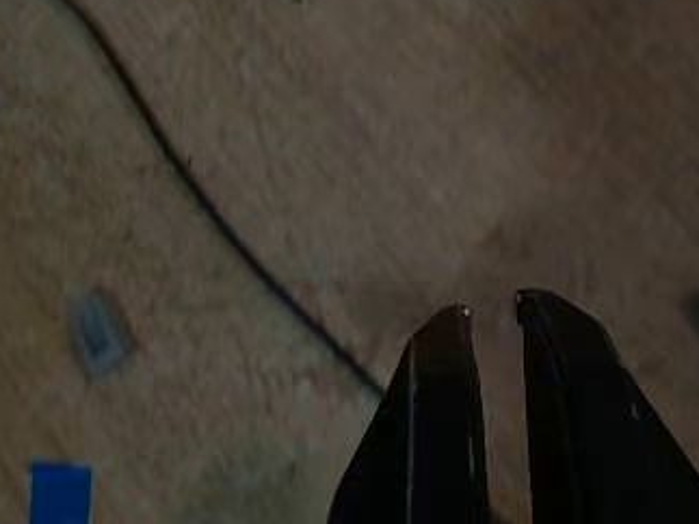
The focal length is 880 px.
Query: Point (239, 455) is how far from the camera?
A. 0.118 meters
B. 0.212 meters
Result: B
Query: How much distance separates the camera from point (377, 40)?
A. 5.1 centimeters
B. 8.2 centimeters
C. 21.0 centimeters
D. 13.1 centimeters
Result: C
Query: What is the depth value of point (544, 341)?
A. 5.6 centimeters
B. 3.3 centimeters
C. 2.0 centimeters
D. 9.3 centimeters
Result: D
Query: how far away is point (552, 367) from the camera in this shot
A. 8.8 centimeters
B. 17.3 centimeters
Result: A
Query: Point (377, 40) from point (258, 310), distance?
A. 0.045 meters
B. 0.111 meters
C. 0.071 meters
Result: C
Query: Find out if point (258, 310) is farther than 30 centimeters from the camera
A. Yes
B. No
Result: B
